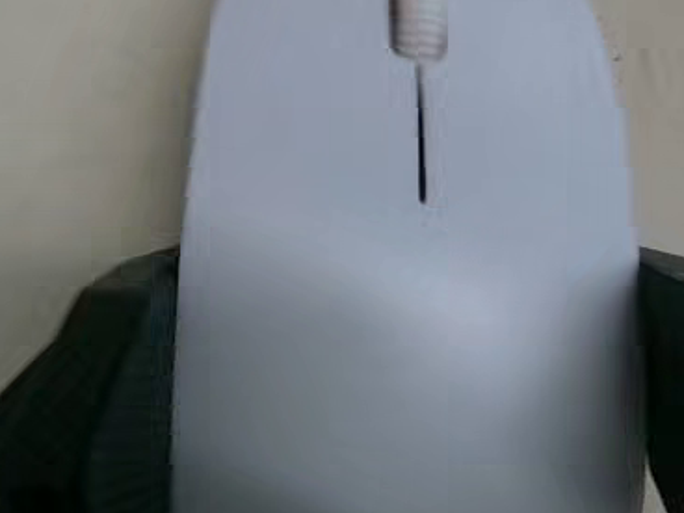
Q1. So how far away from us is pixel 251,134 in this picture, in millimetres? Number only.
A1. 91

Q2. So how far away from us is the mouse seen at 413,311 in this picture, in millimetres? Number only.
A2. 84

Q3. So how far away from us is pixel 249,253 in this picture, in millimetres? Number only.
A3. 84

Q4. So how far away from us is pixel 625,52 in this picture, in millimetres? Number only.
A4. 131

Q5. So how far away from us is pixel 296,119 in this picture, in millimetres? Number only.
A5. 92

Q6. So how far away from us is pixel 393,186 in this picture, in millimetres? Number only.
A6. 90

